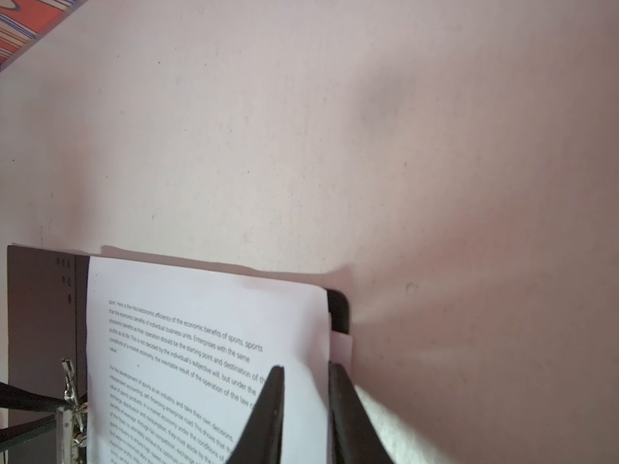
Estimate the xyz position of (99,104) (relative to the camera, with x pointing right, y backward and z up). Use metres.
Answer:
(-0.175, -0.211, 0.099)

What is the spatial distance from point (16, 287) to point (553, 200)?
20.27 inches

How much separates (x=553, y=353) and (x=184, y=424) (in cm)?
17.5

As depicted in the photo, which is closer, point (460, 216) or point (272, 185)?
point (460, 216)

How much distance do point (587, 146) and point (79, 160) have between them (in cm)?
32.4

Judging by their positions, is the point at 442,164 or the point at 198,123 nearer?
the point at 442,164

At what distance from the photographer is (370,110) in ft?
0.317

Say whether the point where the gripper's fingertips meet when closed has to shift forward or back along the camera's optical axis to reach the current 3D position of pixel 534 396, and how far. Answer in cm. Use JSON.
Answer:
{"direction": "back", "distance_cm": 2.1}

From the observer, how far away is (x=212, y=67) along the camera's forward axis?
0.140 m

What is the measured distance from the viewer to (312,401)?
0.355ft

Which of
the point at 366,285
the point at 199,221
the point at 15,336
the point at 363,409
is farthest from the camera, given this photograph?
the point at 15,336

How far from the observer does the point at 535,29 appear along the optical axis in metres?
0.073

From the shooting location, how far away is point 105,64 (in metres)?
0.206

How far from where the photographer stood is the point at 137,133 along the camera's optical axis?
0.587 feet

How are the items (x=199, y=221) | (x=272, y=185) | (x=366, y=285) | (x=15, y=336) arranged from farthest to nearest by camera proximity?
(x=15, y=336), (x=199, y=221), (x=272, y=185), (x=366, y=285)

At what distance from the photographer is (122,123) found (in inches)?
7.46

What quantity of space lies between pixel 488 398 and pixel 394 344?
1.13 inches

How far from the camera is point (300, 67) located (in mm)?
112

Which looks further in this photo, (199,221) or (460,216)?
(199,221)

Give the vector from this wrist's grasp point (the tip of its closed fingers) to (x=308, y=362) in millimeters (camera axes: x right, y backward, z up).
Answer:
(3, -14, -1)

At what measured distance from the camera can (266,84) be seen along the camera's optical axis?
121 mm

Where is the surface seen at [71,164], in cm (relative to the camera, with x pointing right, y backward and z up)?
(-22.4, -23.9, 6.0)

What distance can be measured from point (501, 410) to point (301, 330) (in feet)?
0.226

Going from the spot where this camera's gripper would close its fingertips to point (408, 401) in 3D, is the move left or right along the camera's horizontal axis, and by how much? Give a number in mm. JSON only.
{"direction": "right", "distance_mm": 37}

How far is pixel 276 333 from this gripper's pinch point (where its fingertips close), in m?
0.026

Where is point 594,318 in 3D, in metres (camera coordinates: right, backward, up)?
(0.072, -0.068, -0.020)

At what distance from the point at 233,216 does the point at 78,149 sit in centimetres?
20.9
